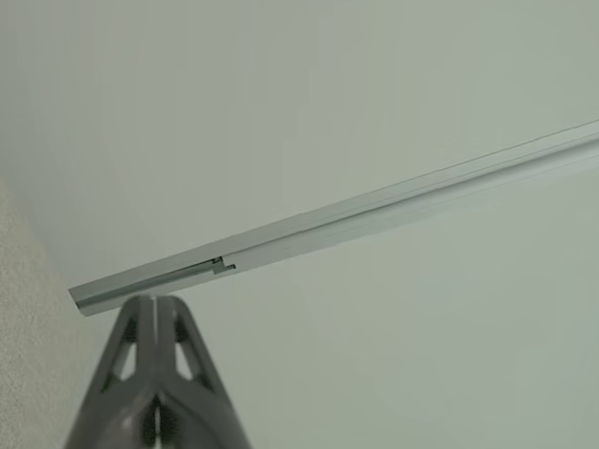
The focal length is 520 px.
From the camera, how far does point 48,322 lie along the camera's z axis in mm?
367

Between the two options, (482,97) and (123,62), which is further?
(482,97)

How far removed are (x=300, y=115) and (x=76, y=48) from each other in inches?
11.90

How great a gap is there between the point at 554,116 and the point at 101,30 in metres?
0.627

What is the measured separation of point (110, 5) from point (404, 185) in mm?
474

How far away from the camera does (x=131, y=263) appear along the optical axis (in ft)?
2.502

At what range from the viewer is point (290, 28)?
0.676 m

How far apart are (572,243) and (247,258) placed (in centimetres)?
52.4

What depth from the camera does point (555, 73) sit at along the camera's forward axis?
0.803 meters

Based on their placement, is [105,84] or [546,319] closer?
[105,84]

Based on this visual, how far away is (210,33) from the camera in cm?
65.1

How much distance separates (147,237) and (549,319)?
0.718 m

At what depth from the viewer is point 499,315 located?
0.984 m

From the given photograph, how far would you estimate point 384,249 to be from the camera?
869 millimetres

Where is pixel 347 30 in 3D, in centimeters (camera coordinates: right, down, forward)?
(5.5, -24.0, 69.8)

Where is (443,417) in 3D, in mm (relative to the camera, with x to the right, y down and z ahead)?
(275, 378, 1075)

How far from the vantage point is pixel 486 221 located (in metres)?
0.892

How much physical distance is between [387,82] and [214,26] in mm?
240

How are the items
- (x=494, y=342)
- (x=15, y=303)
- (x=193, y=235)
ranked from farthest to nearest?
(x=494, y=342) → (x=193, y=235) → (x=15, y=303)

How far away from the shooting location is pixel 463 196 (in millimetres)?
855

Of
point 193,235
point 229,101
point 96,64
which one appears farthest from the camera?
point 193,235

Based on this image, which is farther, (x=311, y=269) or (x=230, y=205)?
(x=311, y=269)

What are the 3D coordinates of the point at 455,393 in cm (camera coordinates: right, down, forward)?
(28.9, 32.0, 105.1)
